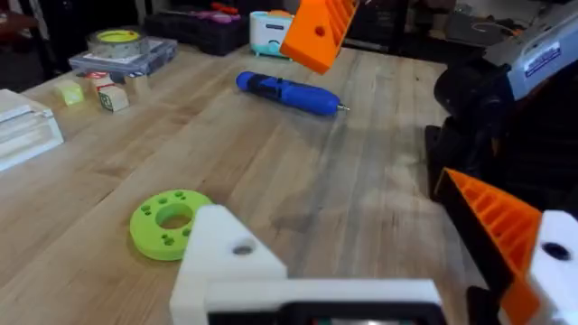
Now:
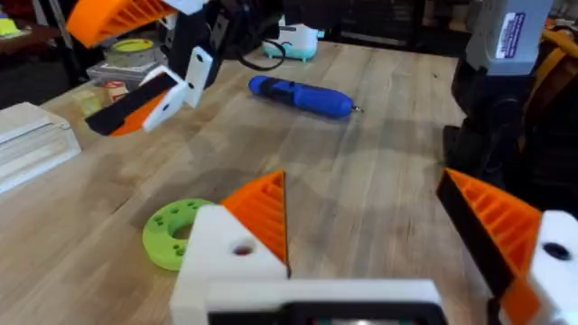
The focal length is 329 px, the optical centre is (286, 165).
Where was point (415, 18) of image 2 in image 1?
[398, 25]
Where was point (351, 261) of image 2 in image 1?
[338, 252]
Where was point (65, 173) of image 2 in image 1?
[47, 163]
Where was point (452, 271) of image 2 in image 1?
[433, 261]
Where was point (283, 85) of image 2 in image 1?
[270, 82]
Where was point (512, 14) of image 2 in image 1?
moved
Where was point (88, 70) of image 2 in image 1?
[71, 60]
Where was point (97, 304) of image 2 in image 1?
[83, 293]
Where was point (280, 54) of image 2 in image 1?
[267, 52]
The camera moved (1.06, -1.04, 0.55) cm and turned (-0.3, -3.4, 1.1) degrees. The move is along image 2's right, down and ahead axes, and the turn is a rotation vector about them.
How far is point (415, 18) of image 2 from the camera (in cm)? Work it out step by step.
Same point in image 1: (398, 25)
Lens distortion: small
With the camera's turn undone = (398, 25) rotated by (0.3, 3.4, -1.1) degrees = (418, 17)
Parallax in x = 418 - 415 = 3 px, too small to triangulate
Estimated depth ≈ 166.1 cm
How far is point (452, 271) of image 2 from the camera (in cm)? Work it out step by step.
Same point in image 1: (433, 261)
Lens distortion: small
With the camera's turn undone = (433, 261) rotated by (0.3, 3.4, -1.1) degrees = (459, 259)
Parallax in y = 259 - 271 = -12 px
Pixels from centre = 259 - 165 = 94 px
Depth = (focal length · move down - pixels from centre · move ahead) / parallax = (329 · (-1.04) - 94 · 0.55) / (-12) = (-342.16 - 51.7) / (-12) = -393.86 / (-12) = 32.8 cm
